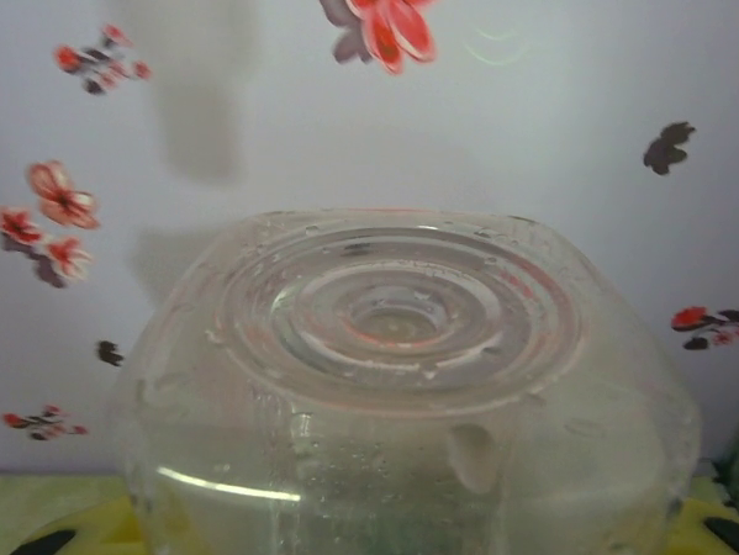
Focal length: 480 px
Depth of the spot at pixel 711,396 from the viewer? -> It's roughly 52.0 cm from the lens.
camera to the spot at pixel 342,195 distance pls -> 42.0 cm, roughly.
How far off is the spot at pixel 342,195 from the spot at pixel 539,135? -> Straight line: 16.8 cm.
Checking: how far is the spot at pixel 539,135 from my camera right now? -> It's 37.1 cm away.
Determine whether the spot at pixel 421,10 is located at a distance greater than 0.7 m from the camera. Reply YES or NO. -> NO
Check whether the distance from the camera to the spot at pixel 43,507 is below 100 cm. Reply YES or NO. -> YES
